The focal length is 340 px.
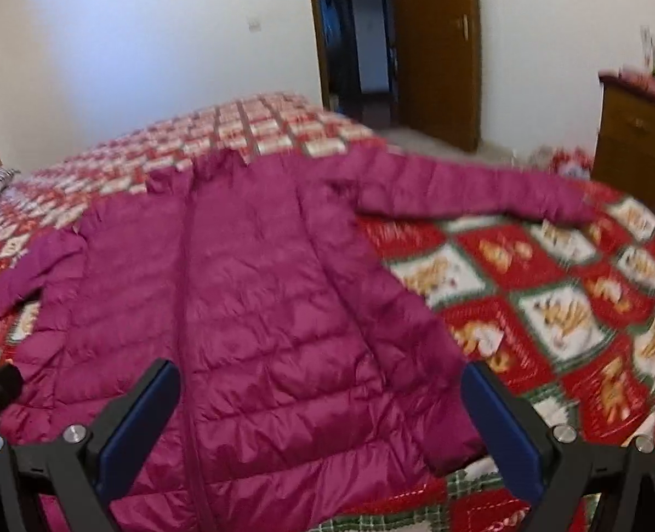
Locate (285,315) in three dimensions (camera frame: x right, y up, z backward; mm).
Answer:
(-36, -43, -284)

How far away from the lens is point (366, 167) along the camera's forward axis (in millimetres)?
463

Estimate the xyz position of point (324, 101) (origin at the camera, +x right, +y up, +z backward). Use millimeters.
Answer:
(-15, 1291, -2422)

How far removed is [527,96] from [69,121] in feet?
9.971

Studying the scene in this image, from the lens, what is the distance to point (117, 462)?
6.3 centimetres

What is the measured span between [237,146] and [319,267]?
1.828ft

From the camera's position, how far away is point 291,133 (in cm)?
77.7

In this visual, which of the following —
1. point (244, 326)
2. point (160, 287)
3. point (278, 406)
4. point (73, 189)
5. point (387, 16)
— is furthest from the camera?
point (387, 16)

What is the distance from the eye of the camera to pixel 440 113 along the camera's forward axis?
7.763 ft

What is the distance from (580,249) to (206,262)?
430mm

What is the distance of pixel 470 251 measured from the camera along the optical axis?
1.049 ft

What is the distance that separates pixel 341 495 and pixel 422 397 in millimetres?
87

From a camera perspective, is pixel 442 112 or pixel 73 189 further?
pixel 442 112

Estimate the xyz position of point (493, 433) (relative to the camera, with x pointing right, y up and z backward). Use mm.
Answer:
(51, -51, -85)

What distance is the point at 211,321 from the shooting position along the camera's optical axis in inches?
11.09

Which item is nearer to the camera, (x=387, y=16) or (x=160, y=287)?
(x=160, y=287)

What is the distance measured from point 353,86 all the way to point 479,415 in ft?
14.737

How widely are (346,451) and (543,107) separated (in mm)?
2077

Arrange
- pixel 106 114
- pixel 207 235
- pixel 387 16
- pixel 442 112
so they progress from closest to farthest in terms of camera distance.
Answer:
1. pixel 207 235
2. pixel 106 114
3. pixel 442 112
4. pixel 387 16

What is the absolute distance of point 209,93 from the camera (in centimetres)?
205.4

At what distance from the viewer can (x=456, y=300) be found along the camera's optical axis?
0.269 metres

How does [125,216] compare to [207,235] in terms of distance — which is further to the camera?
[125,216]

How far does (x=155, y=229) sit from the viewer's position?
0.431 m
